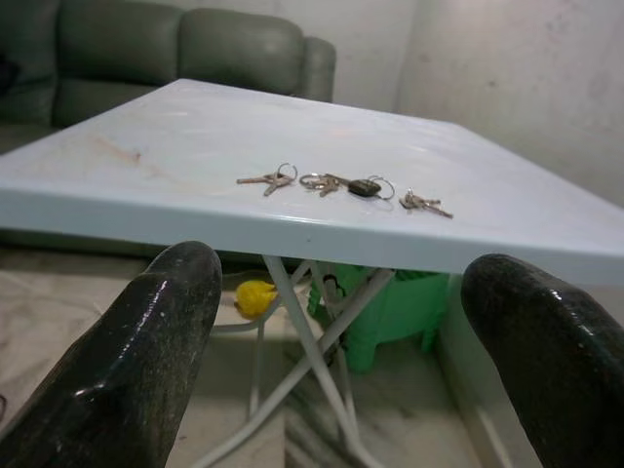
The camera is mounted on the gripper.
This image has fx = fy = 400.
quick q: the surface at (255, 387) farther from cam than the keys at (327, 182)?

yes

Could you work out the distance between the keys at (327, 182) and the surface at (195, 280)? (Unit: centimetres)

approx. 39.8 centimetres

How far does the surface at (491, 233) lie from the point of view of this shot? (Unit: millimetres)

approx. 419 millimetres

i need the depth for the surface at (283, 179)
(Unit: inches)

approx. 17.8 inches

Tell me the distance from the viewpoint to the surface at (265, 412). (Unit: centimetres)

approx. 80.8 centimetres

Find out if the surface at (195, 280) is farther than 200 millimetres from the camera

no

